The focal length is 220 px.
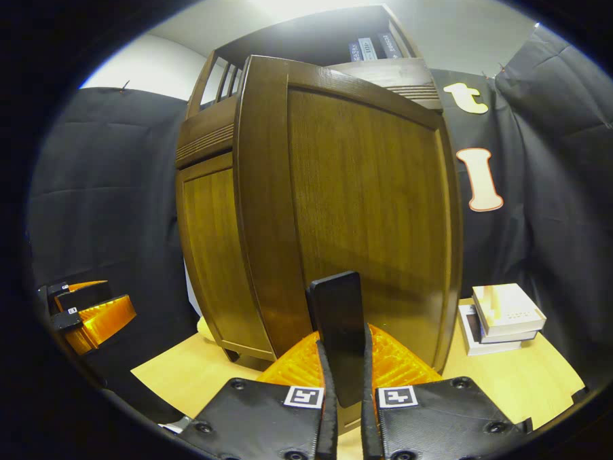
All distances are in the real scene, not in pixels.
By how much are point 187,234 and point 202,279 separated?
0.117 meters

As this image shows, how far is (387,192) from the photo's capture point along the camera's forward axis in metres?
0.200

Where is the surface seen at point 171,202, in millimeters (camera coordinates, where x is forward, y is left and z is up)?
(1018, 747, 167)

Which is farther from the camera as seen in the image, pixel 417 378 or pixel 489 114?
pixel 489 114

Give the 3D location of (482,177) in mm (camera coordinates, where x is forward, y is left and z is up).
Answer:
(694, -745, 272)

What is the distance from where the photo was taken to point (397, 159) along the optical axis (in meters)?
0.204

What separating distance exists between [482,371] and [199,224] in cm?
77.0

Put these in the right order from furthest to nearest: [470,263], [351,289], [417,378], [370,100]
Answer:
[470,263]
[370,100]
[351,289]
[417,378]

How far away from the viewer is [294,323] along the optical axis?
0.151m

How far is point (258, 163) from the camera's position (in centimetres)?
14.3

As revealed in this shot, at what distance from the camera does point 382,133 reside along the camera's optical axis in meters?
0.192

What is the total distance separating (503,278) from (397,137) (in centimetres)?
105.3

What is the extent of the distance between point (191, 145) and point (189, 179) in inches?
3.57

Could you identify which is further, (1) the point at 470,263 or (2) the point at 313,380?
(1) the point at 470,263

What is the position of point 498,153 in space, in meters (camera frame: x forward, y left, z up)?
(0.657, -0.862, 0.428)

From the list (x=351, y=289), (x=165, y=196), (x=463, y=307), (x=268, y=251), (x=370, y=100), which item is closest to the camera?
(x=351, y=289)

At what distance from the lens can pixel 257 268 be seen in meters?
0.146

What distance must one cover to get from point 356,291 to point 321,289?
2.4 centimetres

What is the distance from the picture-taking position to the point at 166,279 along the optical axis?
3.299 feet

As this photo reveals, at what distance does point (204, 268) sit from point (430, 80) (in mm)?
595

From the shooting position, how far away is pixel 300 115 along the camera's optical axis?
0.151 metres

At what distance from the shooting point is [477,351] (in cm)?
36.0

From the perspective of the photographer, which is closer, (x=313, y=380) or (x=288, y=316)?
(x=313, y=380)
